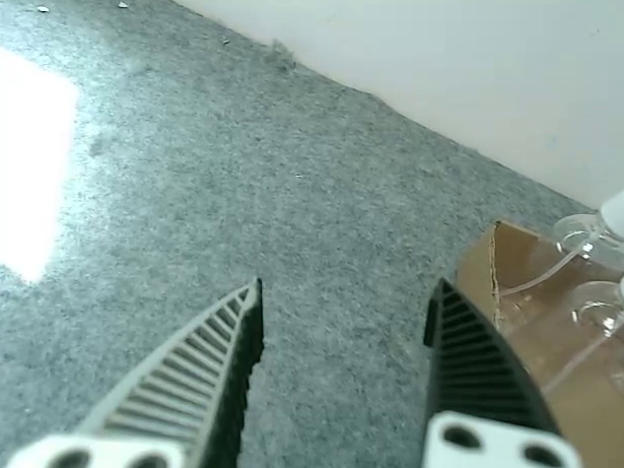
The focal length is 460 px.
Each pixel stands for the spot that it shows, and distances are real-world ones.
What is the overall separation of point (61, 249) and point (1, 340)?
6.3 cm

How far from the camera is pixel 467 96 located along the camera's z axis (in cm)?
50.6

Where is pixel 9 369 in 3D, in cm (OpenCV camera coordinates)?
(-15.4, 6.9, 23.6)

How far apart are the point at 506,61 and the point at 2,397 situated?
1.624ft

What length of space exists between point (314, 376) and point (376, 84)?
0.376 m

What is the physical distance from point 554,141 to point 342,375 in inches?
14.84

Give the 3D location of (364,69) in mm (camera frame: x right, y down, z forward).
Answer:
(61, -189, 528)

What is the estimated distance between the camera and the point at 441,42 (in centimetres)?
47.9

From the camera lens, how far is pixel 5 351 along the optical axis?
240 millimetres

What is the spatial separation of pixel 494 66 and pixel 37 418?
1.590 feet

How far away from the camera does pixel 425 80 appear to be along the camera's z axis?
0.512 meters

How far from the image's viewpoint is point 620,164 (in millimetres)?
481

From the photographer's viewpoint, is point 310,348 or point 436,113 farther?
point 436,113

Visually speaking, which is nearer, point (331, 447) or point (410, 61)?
point (331, 447)

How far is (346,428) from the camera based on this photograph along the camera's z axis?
25.6 centimetres

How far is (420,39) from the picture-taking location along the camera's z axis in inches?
19.09

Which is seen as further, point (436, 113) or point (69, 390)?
point (436, 113)

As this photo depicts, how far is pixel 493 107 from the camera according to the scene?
0.502m

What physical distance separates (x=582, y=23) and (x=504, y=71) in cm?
7.9

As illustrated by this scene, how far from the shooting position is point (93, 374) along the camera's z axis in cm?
24.3

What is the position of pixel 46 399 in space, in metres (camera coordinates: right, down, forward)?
(-0.132, 0.082, 0.229)
